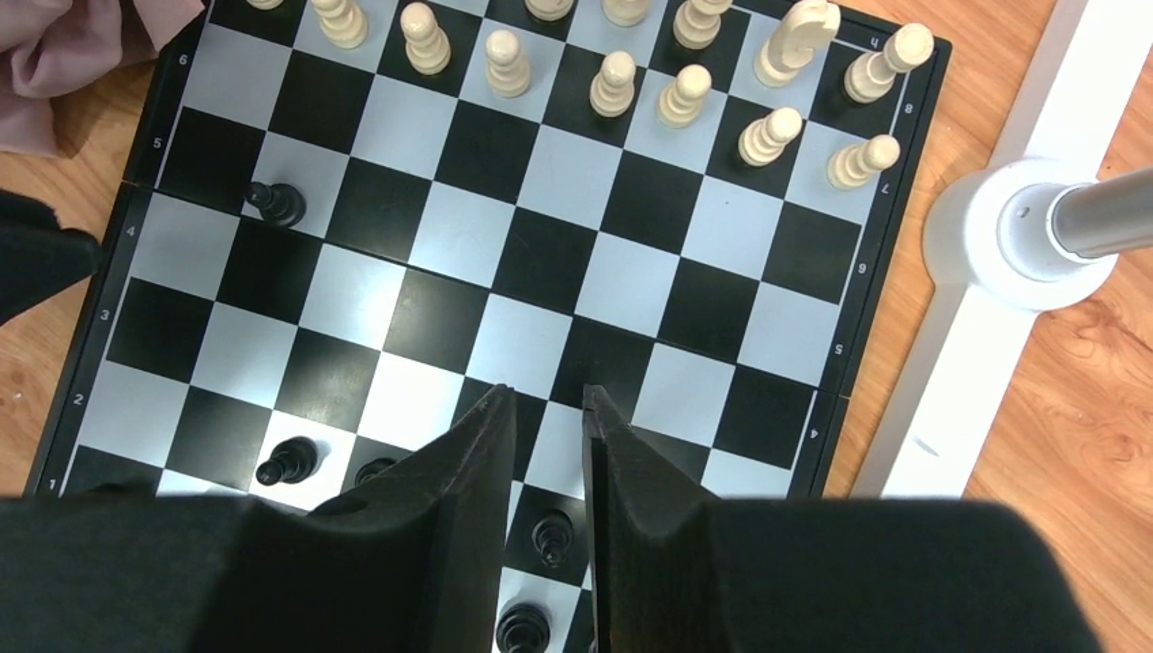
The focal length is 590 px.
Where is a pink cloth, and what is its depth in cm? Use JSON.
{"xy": [70, 40], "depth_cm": 19.4}
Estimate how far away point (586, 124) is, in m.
0.22
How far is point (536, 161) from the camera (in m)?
0.21
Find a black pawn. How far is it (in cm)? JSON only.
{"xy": [290, 465], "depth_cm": 20.3}
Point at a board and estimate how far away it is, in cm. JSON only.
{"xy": [545, 248], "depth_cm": 21.5}
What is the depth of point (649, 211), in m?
0.22
